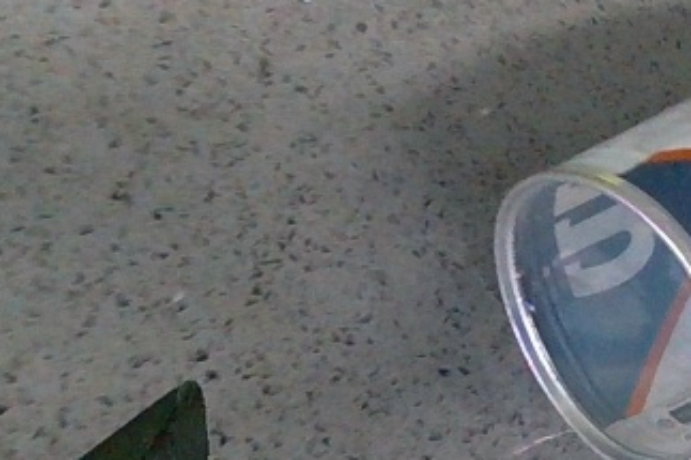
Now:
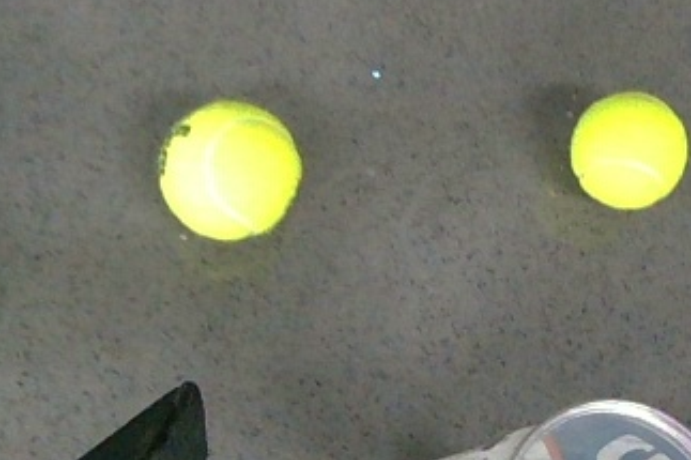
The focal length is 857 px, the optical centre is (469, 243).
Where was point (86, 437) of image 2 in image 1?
[258, 30]
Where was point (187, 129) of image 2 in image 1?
out of view
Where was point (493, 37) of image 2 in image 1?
out of view
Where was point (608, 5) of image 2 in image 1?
out of view
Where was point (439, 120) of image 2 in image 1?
out of view
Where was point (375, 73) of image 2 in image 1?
out of view
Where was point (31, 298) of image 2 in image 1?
out of view
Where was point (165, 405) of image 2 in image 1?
on the gripper
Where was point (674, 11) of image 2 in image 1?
out of view
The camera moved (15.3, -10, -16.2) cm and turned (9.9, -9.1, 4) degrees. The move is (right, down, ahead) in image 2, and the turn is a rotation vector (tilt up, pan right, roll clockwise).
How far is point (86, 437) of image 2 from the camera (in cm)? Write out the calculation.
Match in image 1: (258, 30)
Lens distortion: small
Corrected for the turn = (258, 30) rotated by (-9.9, 9.1, -4) degrees = (393, 196)
Parallax in x = 393 − 86 = 307 px
Pixels from centre = 393 − 469 = -76 px
Depth = (focal length × move right − pixels from centre × move ahead) ÷ parallax = (857 × 15.3 − (-76) × (-16.2)) ÷ 307 = (13112.1 − 1231.2) ÷ 307 = 11880.9 ÷ 307 = 38.7 cm
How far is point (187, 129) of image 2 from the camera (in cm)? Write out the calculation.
Match in image 1: out of view, so can't triangulate
Depth ≈ 39.0 cm
